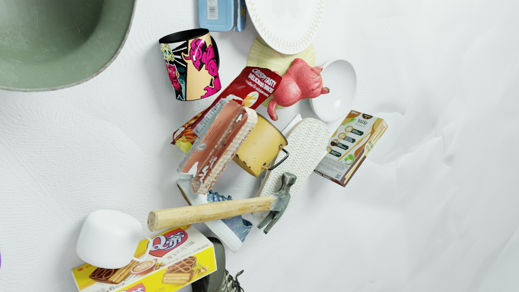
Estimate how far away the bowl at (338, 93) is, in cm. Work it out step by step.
Edge pixels: (346, 60), (322, 121)
Physical size across the view ≈ 15.0 cm
Apparent size = √((346 − 322)² + (121 − 60)²) = 66 px
Focal length ≈ 370 px
Distance from the camera = focal length × physical size ÷ apparent size = 370 × 15.0 ÷ 66 = 84.1 cm
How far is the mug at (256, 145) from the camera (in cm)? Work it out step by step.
Edge pixels: (274, 125), (248, 172)
Physical size across the view ≈ 10.6 cm
Apparent size = √((274 − 248)² + (172 − 125)²) = 54 px
Distance from the camera = focal length × physical size ÷ apparent size = 370 × 10.6 ÷ 54 = 72.6 cm
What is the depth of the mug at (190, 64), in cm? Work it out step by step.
Edge pixels: (183, 30), (203, 98)
Physical size across the view ≈ 12.0 cm
Apparent size = √((203 − 183)² + (98 − 30)²) = 71 px
Distance from the camera = focal length × physical size ÷ apparent size = 370 × 12.0 ÷ 71 = 62.5 cm
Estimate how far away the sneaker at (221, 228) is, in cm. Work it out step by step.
Edge pixels: (179, 175), (242, 244)
Physical size across the view ≈ 18.9 cm
Apparent size = √((242 − 179)² + (244 − 175)²) = 93 px
Distance from the camera = focal length × physical size ÷ apparent size = 370 × 18.9 ÷ 93 = 75.2 cm
